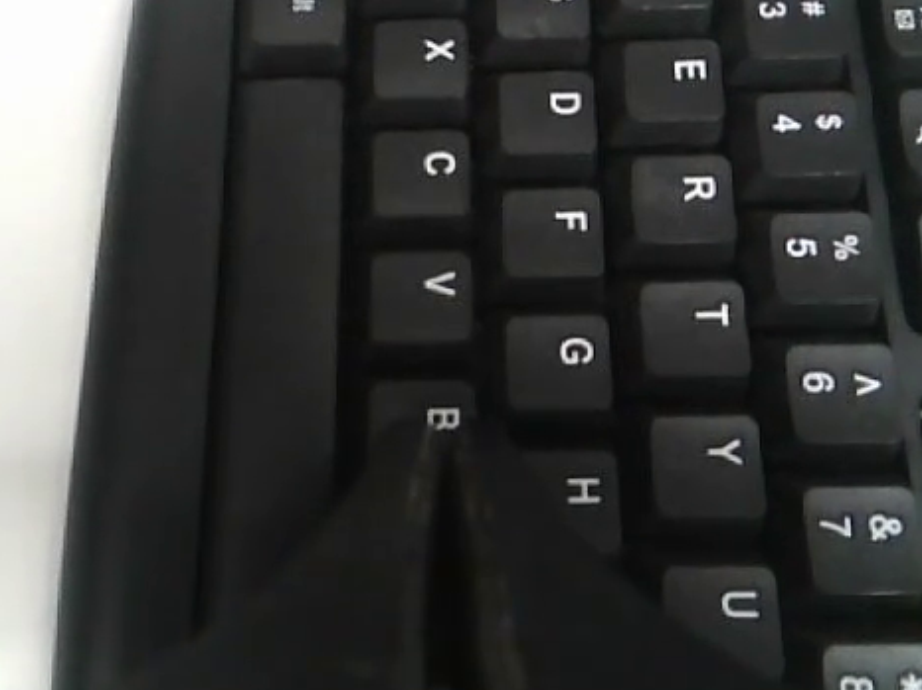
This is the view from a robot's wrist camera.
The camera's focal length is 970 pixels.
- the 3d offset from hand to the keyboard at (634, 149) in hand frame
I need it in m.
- 0.029 metres to the right, 0.039 metres up, 0.041 metres forward
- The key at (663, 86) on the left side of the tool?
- No
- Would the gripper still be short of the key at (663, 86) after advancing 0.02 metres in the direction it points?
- Yes
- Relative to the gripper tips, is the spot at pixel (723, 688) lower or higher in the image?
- Lower
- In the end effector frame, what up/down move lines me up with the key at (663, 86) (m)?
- 0.048 metres up
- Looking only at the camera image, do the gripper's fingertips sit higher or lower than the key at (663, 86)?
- Lower
